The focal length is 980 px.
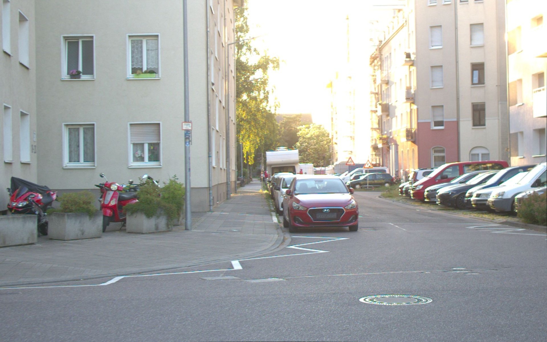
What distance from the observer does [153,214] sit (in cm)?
2274

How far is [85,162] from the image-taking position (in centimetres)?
3477

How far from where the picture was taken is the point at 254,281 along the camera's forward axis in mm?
14804

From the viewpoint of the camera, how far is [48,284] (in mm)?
15423

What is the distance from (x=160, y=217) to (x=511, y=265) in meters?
9.64

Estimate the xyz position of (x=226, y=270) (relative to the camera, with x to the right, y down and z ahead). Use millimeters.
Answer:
(-792, 1806, 17270)

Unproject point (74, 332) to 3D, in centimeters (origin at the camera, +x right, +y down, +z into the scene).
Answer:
(-188, 156, 928)

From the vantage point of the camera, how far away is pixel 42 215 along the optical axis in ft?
69.6

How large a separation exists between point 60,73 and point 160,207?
42.5ft

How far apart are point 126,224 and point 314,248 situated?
480cm

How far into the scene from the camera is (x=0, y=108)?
22.7 metres

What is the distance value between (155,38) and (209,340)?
2667cm

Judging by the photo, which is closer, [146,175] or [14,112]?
[14,112]

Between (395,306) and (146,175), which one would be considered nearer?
(395,306)

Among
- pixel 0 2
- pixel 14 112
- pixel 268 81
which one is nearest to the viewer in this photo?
pixel 0 2

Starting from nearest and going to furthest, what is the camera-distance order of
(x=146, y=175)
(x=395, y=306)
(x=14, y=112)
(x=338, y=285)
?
(x=395, y=306) → (x=338, y=285) → (x=14, y=112) → (x=146, y=175)

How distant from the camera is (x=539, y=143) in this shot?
49.8 meters

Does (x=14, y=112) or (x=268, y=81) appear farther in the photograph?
(x=268, y=81)

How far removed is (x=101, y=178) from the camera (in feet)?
113

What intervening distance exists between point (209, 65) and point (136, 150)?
392cm

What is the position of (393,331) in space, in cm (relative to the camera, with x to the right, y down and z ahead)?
(115, 153, 917)

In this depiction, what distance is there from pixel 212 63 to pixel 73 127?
17.7 ft

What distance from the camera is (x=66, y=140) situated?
113 feet
